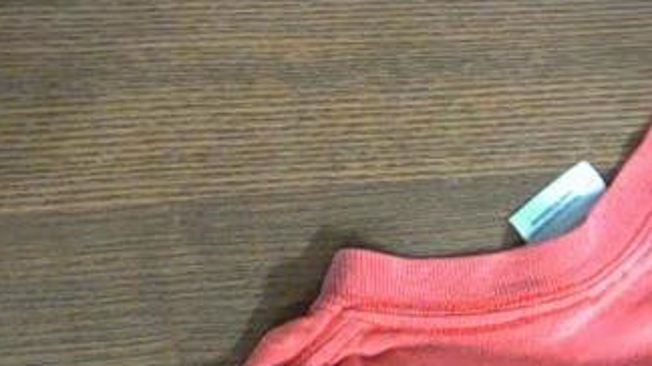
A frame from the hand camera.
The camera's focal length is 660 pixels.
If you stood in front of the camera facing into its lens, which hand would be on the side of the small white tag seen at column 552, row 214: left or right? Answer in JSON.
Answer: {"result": "left"}
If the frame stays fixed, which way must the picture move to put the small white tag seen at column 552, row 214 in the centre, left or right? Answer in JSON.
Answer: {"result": "left"}
